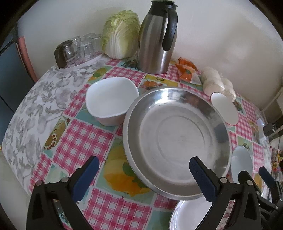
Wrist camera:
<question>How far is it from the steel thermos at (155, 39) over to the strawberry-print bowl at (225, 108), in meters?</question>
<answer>They're about 0.301 meters apart.</answer>
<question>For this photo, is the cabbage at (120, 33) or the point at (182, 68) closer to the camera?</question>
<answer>Should be the cabbage at (120, 33).</answer>
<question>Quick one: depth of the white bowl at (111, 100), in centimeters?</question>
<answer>I'd estimate 26.9 centimeters.</answer>
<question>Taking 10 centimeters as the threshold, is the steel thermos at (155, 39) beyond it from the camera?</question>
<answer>Yep</answer>
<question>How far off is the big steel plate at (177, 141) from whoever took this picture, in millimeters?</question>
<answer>209 millimeters.</answer>
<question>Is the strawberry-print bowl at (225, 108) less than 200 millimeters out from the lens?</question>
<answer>Nope</answer>
